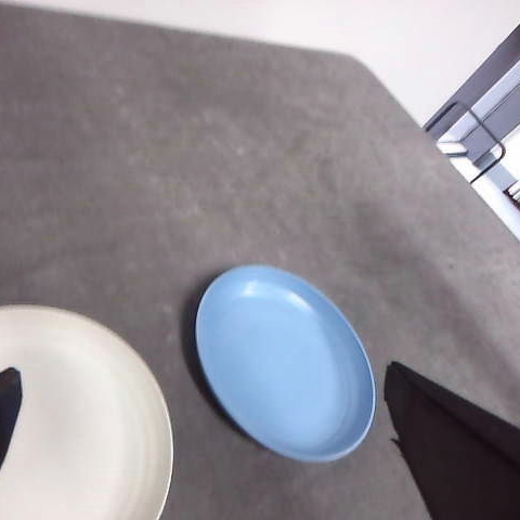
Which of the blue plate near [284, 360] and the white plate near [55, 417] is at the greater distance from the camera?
the blue plate
